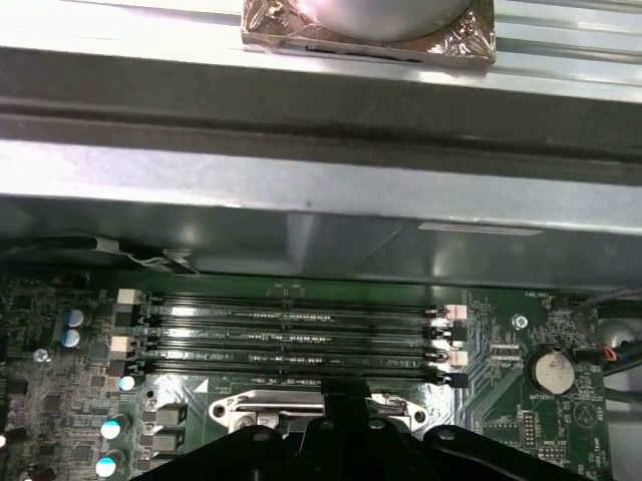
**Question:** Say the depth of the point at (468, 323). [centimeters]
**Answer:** 20.2 centimeters

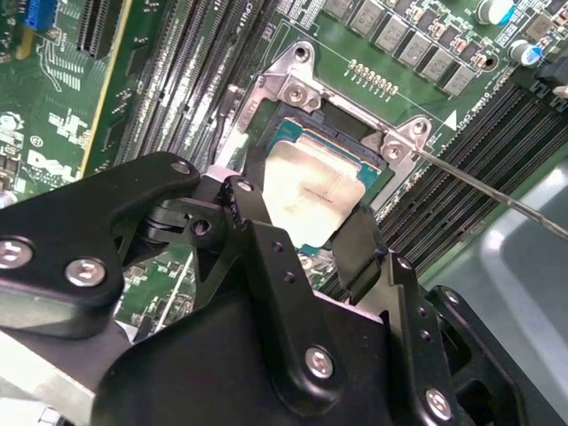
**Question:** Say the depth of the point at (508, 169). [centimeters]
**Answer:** 15.1 centimeters

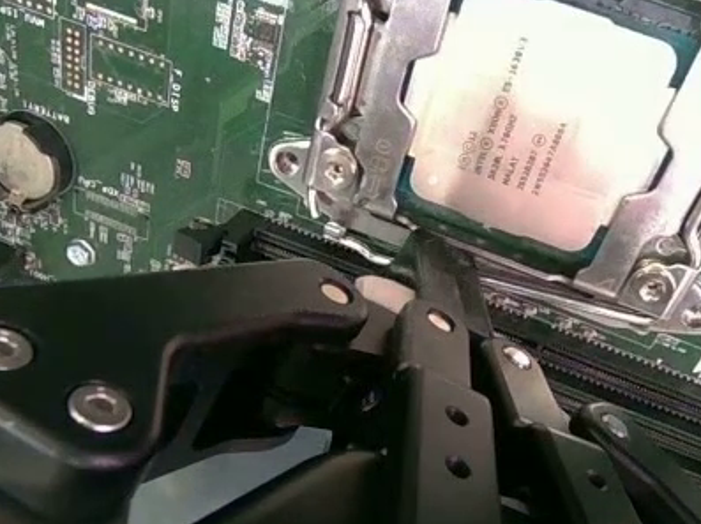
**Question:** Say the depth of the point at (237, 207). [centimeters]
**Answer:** 17.2 centimeters

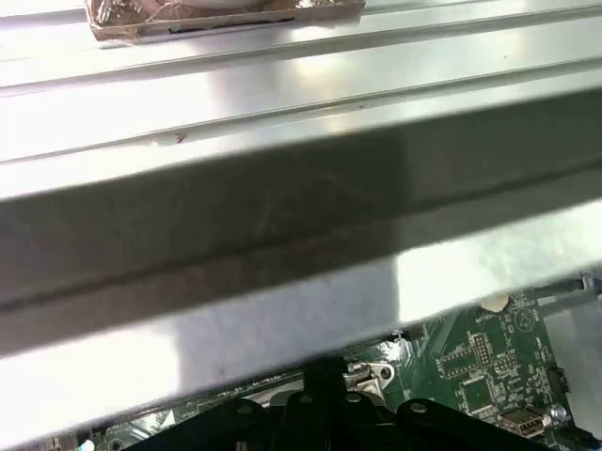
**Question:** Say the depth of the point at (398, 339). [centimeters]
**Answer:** 18.9 centimeters

